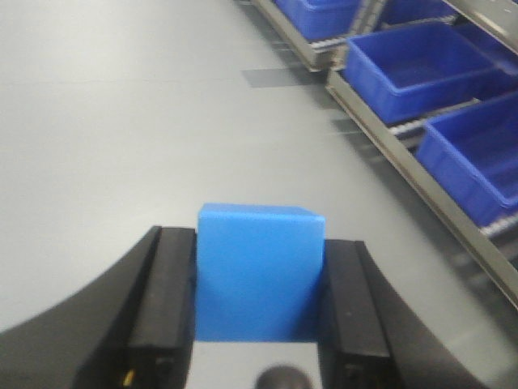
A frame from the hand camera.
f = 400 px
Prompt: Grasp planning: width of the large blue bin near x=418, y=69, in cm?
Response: Roughly 50.9 centimetres

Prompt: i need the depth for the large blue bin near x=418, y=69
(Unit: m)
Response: Roughly 1.732 metres

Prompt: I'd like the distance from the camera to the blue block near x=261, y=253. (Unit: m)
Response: Roughly 0.117 metres

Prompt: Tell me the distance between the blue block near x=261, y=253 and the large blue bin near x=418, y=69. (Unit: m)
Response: Roughly 1.834 metres

